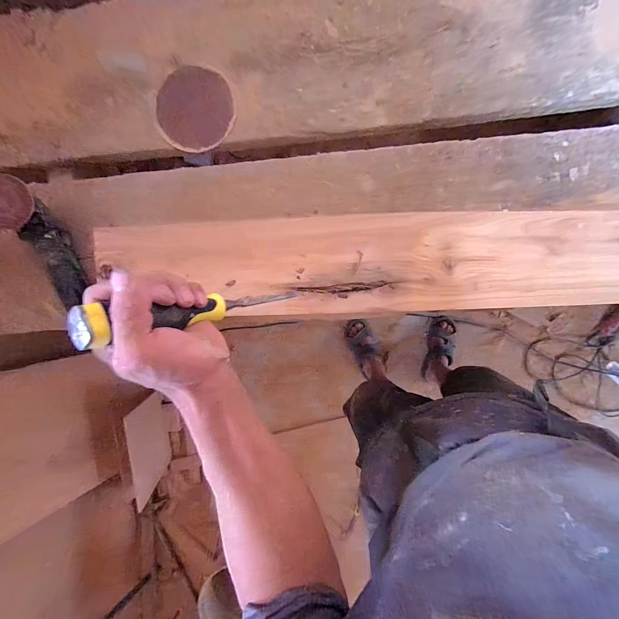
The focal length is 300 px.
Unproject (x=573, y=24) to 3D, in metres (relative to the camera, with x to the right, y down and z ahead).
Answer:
(0.478, -0.517, 0.544)

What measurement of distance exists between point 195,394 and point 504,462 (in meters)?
0.297

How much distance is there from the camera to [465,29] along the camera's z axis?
1.827 feet

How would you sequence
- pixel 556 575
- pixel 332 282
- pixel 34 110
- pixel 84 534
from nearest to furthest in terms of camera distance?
pixel 556 575, pixel 332 282, pixel 34 110, pixel 84 534

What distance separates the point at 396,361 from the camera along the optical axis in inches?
50.17

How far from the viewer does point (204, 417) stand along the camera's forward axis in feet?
0.825

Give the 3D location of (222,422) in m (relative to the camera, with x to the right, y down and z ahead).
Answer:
(-0.076, 0.098, 0.260)

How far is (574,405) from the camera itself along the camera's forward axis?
1.242m

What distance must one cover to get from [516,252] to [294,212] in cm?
40.1

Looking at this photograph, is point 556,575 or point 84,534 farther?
point 84,534

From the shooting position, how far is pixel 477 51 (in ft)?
1.837

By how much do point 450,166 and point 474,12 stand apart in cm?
27.5

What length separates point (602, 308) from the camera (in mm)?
1191

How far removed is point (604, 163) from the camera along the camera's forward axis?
1.841 feet

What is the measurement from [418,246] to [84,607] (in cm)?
179.3

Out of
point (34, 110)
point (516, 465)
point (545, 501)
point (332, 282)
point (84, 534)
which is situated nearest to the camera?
point (545, 501)

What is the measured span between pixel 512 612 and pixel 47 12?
116.7cm

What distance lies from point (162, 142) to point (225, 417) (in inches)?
24.18

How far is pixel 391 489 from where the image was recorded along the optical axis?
418 mm

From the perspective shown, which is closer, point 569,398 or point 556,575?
point 556,575

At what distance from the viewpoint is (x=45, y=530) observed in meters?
1.032

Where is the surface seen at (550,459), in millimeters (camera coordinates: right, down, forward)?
(222, 138, 276)

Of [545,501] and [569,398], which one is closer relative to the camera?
[545,501]
